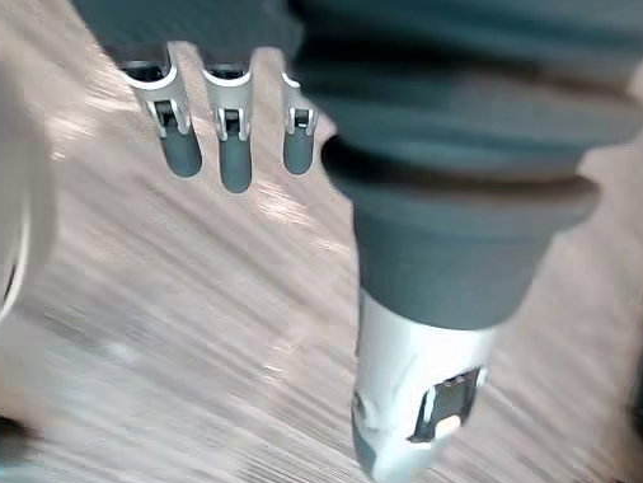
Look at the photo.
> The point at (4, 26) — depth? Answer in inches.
18 inches
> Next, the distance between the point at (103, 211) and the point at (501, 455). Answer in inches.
42 inches
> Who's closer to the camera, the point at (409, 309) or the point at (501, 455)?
the point at (409, 309)
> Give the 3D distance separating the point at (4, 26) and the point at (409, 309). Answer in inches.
24 inches
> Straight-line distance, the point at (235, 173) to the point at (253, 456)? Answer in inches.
23 inches
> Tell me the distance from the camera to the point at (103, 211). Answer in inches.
20 inches
